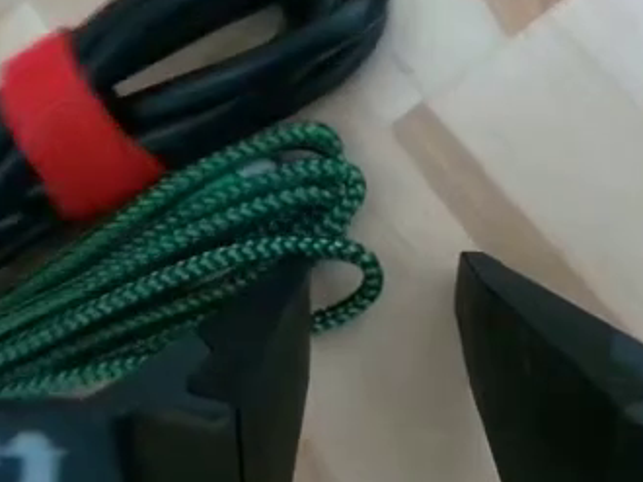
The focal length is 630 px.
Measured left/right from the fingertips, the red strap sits 48 mm left.
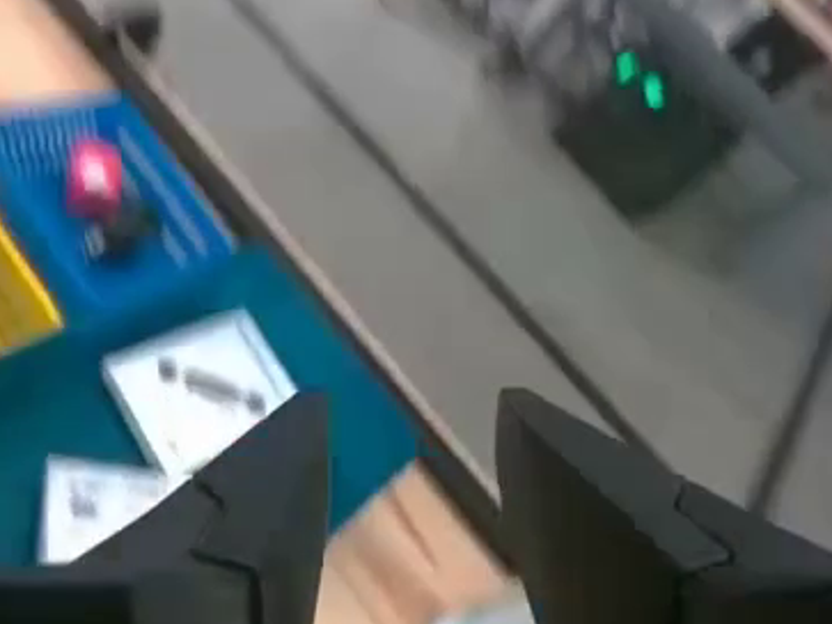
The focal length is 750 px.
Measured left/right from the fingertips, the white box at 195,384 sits 108 mm left.
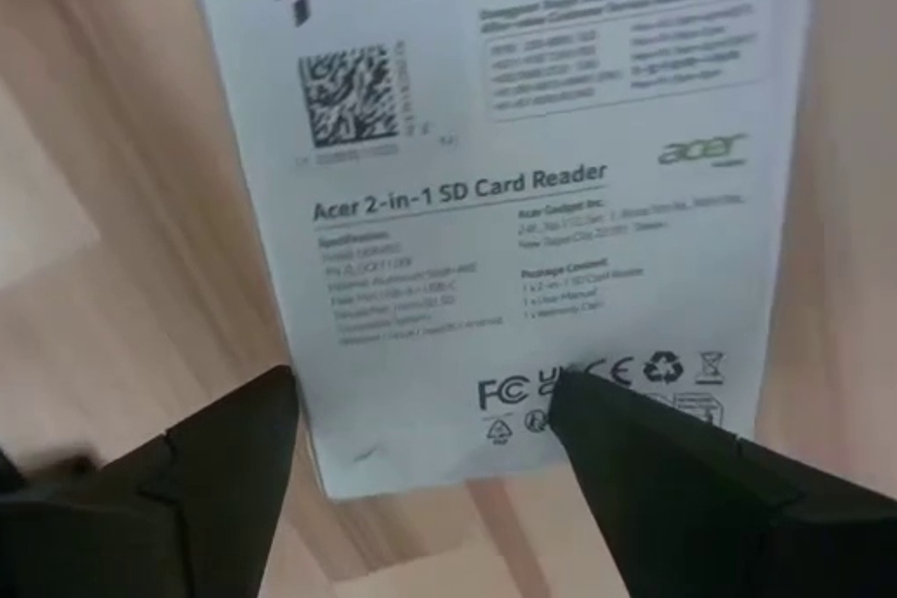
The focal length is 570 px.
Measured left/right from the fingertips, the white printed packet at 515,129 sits 9 mm right.
